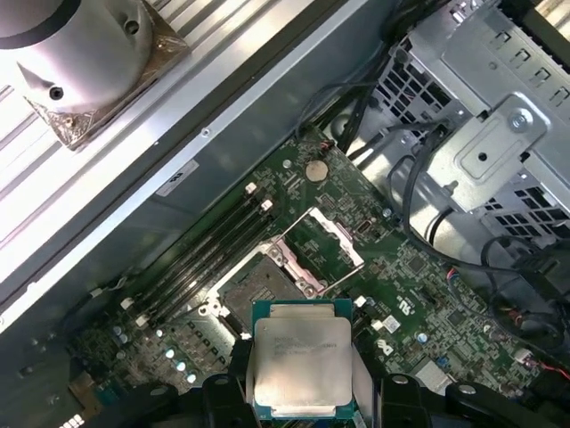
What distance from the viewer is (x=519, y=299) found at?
306mm

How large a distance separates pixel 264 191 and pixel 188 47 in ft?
0.55

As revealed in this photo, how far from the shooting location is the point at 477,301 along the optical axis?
31.3 centimetres

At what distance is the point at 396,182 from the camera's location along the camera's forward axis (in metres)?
0.33

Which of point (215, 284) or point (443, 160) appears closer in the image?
point (443, 160)

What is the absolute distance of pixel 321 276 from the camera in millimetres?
317

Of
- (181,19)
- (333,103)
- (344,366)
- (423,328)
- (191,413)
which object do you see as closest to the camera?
(191,413)

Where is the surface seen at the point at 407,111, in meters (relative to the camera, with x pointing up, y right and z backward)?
(0.094, 0.110, -0.311)

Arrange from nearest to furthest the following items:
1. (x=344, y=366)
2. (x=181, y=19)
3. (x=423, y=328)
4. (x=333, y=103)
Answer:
(x=344, y=366) < (x=423, y=328) < (x=333, y=103) < (x=181, y=19)

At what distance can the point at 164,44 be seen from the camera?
350 millimetres

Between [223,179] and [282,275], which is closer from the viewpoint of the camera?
[223,179]

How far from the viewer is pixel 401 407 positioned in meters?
0.10

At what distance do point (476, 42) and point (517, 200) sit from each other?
124 millimetres

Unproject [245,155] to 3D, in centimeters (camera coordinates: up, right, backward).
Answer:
(4.8, -2.9, -27.3)

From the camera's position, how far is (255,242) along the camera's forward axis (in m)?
0.32

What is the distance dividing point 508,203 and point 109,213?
0.973 feet

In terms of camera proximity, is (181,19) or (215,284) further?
(181,19)

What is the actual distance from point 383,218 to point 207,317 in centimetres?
18.2

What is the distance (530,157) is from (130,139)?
0.35m

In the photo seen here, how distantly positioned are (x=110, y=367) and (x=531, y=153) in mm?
379

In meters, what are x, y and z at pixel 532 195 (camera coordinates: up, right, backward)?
(0.016, 0.184, -0.258)

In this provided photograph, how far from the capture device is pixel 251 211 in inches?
12.62

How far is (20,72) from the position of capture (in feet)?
0.98
